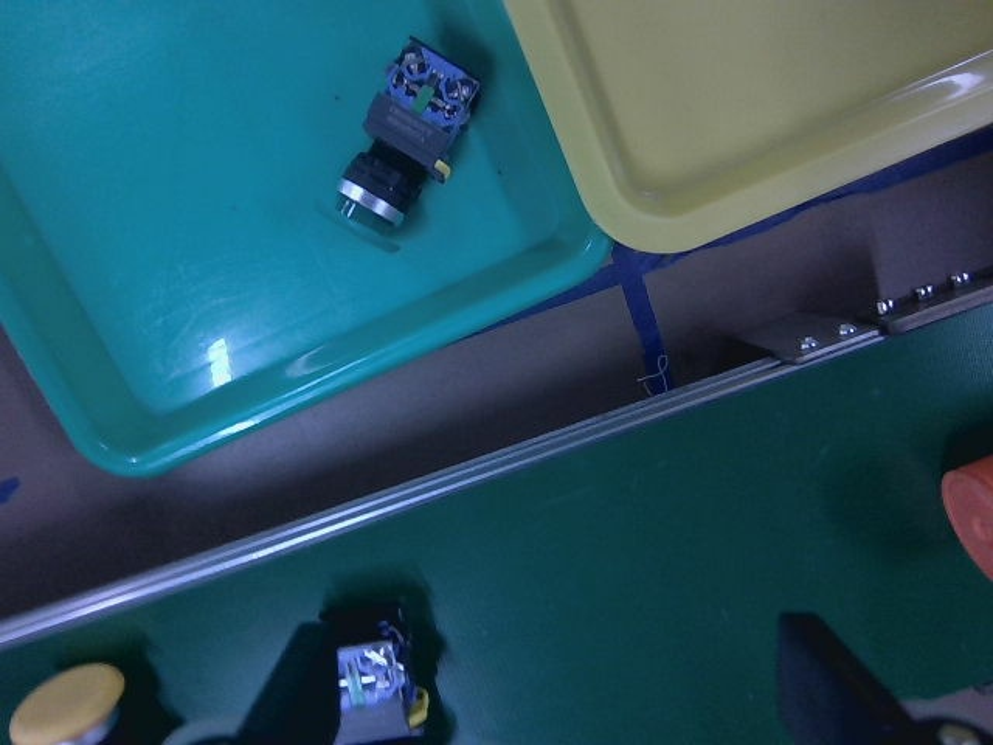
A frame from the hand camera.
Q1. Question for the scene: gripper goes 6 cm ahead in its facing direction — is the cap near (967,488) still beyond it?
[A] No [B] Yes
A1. [B] Yes

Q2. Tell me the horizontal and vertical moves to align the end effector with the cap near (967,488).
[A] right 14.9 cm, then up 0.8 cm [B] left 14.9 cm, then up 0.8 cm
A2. [A] right 14.9 cm, then up 0.8 cm

